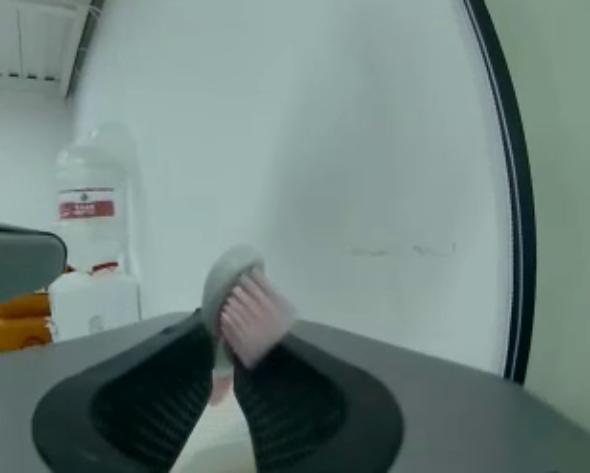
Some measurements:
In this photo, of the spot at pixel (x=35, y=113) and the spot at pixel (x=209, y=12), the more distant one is the spot at pixel (x=35, y=113).
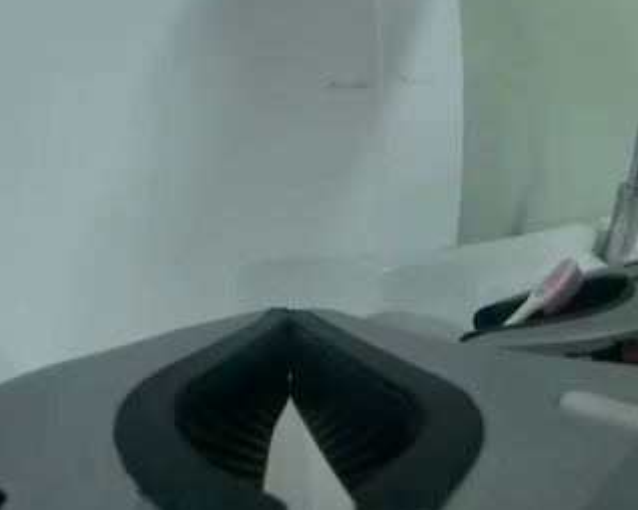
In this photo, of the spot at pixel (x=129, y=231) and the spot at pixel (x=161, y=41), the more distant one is the spot at pixel (x=129, y=231).
